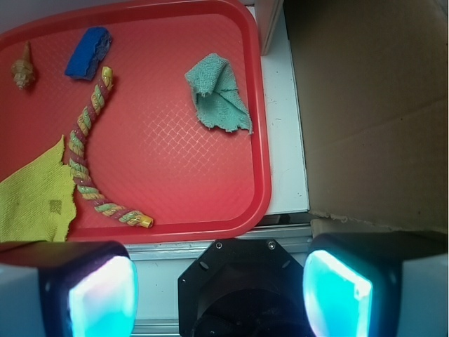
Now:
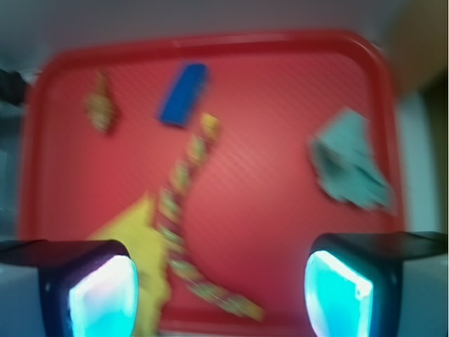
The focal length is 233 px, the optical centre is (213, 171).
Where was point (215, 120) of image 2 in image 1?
[111, 70]
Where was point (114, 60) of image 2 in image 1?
[35, 32]
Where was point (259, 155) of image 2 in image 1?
[151, 98]
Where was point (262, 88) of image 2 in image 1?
[153, 45]
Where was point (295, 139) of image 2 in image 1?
[180, 84]
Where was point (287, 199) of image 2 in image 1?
[174, 132]
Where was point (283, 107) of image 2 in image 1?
[170, 59]
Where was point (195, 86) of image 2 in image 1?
[97, 45]
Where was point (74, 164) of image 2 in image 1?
[2, 119]
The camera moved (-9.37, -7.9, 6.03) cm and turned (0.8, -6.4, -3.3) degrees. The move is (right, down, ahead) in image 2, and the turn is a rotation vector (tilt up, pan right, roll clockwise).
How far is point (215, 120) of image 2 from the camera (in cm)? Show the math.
Match in image 1: (111, 70)
Lens distortion: small
With the camera's turn undone = (111, 70) rotated by (-0.8, 6.4, 3.3) degrees = (147, 73)
Parallax in x = 147 - 215 = -68 px
Pixels from centre = 147 - 213 = -66 px
Depth = (focal length * move right - pixels from centre * move ahead) / parallax = (233 * (-9.37) - (-66) * 6.03) / (-68) = (-2183.21 - (-397.98)) / (-68) = -1785.23 / (-68) = 26.3 cm
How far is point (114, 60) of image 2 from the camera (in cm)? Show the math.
Match in image 1: (35, 32)
Lens distortion: too large to triangulate
Depth by eye ≈ 28.8 cm
